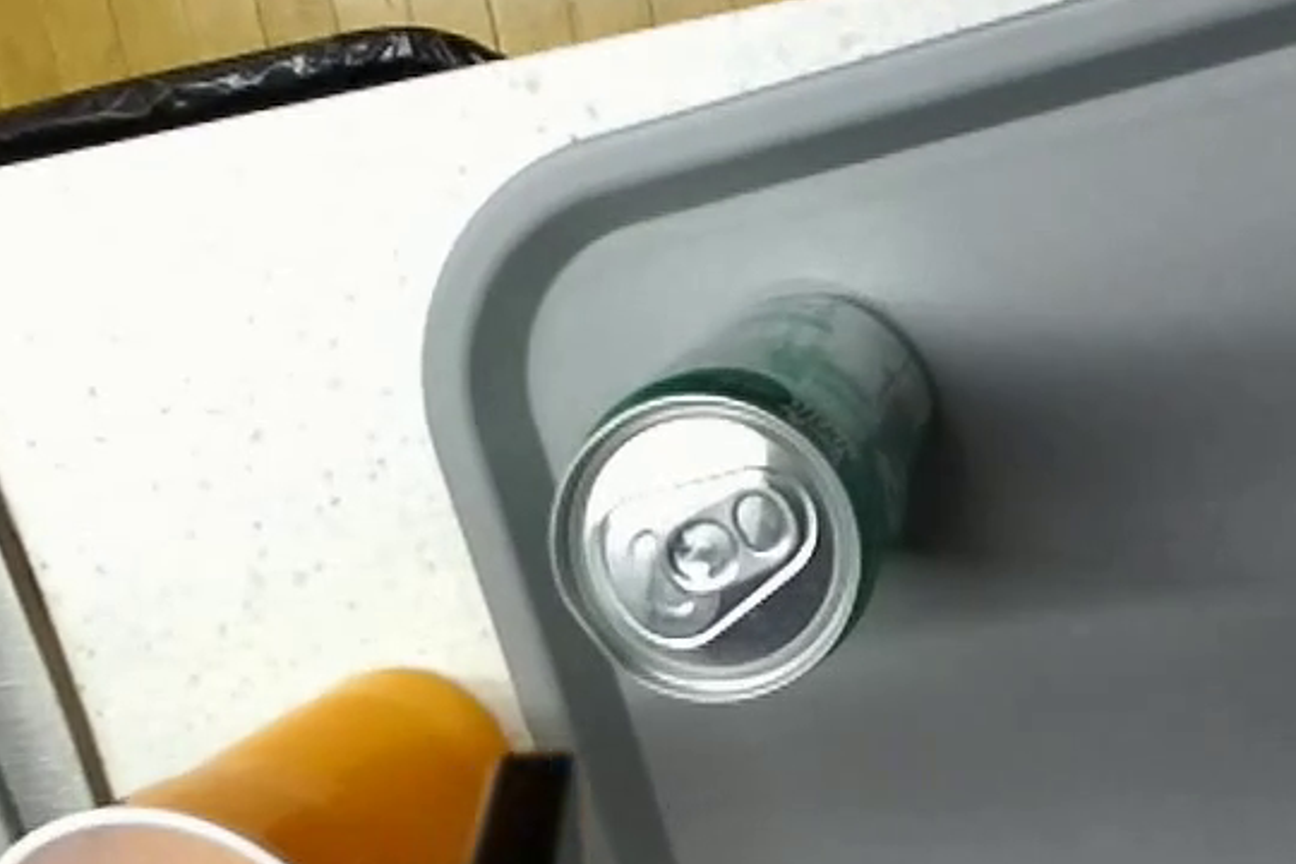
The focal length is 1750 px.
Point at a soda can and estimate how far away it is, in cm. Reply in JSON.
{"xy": [733, 495], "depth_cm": 29.2}
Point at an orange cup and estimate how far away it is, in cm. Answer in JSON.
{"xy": [349, 788], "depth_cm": 36.8}
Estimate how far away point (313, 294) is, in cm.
41.2
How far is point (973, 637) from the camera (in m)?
0.401
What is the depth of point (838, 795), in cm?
42.3
